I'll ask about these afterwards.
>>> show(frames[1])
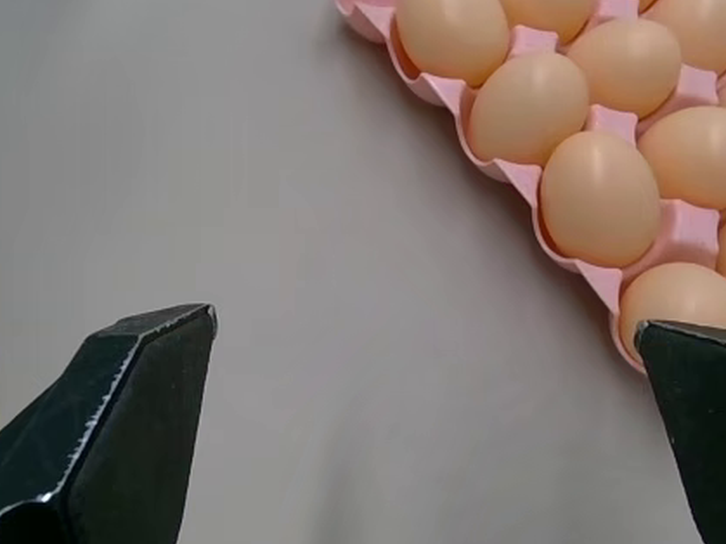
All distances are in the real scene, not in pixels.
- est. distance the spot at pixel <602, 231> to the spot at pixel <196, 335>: 16.3cm
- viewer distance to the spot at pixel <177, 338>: 8.6cm
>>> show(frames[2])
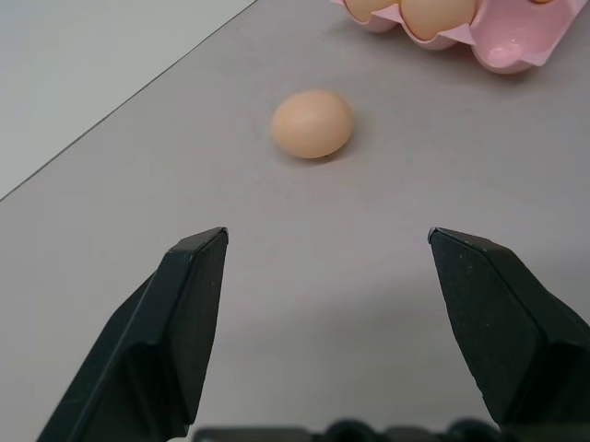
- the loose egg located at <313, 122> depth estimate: 19.4cm
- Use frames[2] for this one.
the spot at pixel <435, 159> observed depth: 20.1cm
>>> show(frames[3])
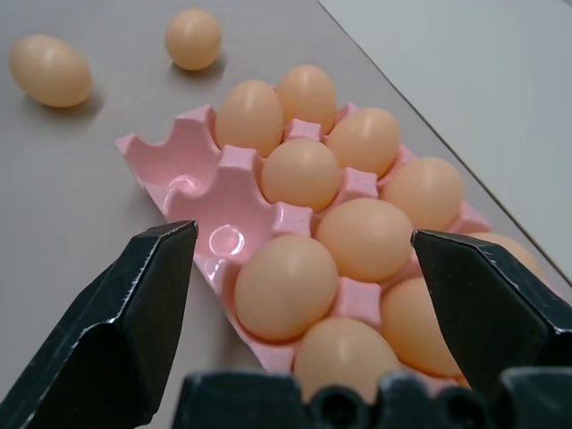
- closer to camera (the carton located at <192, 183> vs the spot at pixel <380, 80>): The carton located at <192, 183>
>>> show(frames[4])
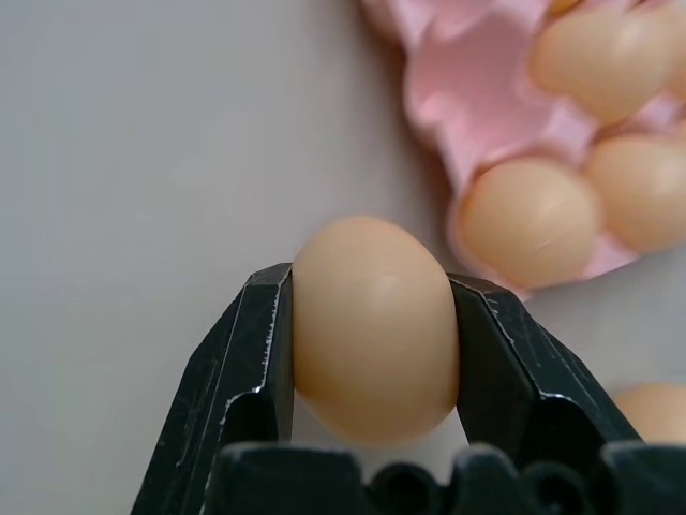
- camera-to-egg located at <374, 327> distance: 7.9cm
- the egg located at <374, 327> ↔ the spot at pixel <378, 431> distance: 2.1cm
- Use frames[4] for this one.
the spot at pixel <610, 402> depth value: 6.2cm
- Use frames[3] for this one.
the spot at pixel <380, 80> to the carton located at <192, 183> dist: 19.7cm
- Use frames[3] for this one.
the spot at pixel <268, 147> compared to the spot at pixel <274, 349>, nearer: The spot at pixel <274, 349>
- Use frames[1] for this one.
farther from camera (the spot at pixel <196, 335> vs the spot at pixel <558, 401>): The spot at pixel <558, 401>
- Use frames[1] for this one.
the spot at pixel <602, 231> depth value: 22.1cm
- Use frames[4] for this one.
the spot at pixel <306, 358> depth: 8.3cm
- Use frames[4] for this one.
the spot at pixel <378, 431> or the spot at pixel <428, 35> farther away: The spot at pixel <428, 35>
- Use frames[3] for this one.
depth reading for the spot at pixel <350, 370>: 11.7cm
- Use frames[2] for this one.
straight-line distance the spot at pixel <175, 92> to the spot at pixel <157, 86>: 2.2cm
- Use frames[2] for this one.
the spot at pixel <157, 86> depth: 29.3cm
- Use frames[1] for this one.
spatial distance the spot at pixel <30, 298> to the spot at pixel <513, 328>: 16.8cm
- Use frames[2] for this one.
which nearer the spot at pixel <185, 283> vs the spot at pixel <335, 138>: The spot at pixel <185, 283>
